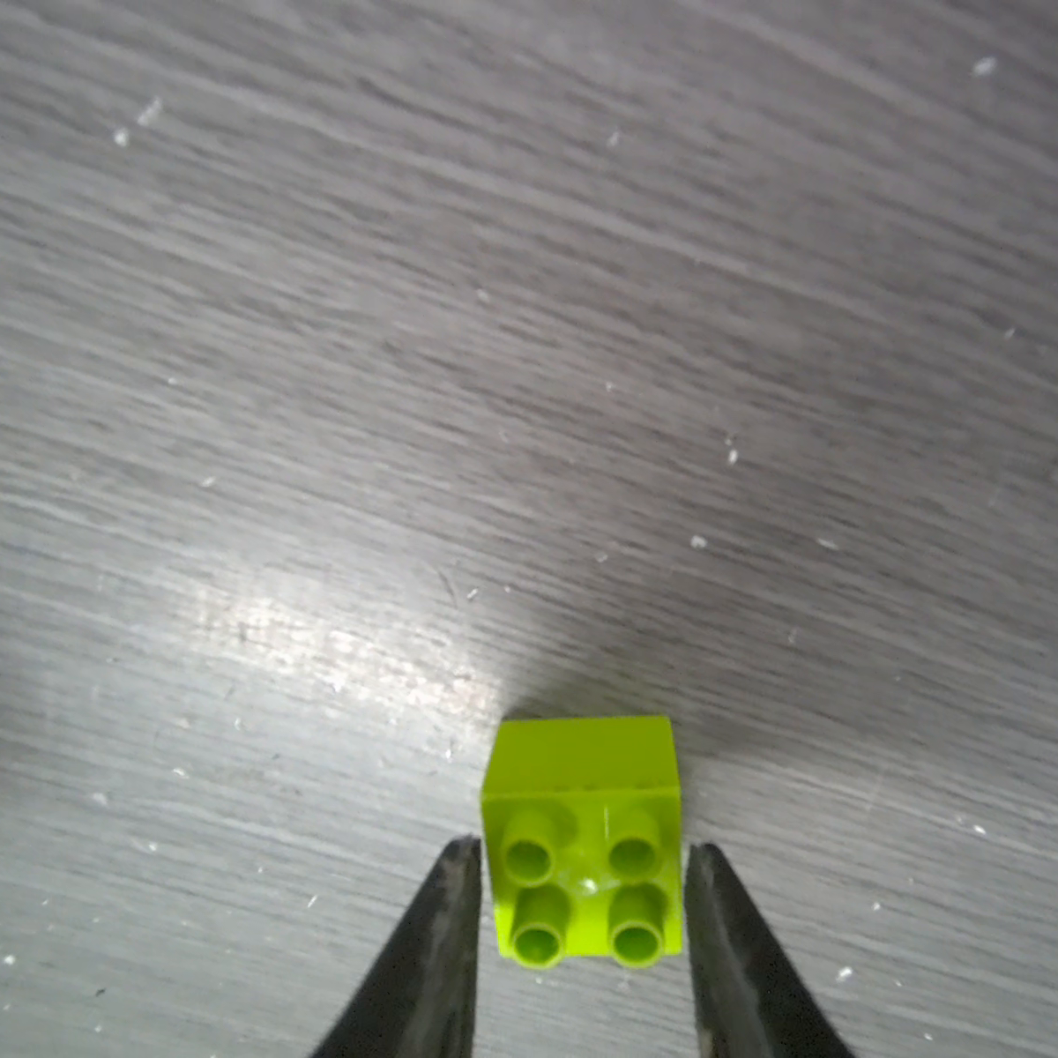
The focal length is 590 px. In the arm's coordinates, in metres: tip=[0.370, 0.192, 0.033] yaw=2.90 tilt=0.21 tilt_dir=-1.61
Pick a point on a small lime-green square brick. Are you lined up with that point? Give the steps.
Small lime-green square brick: pixel (582, 780)
Where the gripper would land: (641, 875)
Error right in the image ≈ -0.009 m
Error up in the image ≈ 0.013 m
Image right, in the arm's axes = (cos(yaw), sin(yaw)) = (cos(2.90), sin(2.90)) = (-0.971, 0.239)
Image up, in the arm's axes = (-sin(yaw), cos(yaw)) = (-0.239, -0.971)
Move = error right × image right + error up × image up = -0.009 × (-0.971, 0.239) + 0.013 × (-0.239, -0.971) = (0.006, -0.015) m
Target = tip + move = (0.370, 0.192) + (0.006, -0.015) = (0.376, 0.177) m
Distance to move = √(0.006² + (-0.015)²) = 0.016 m
Lined up (within 0.02 m)? 0.016 < 0.02, so yes
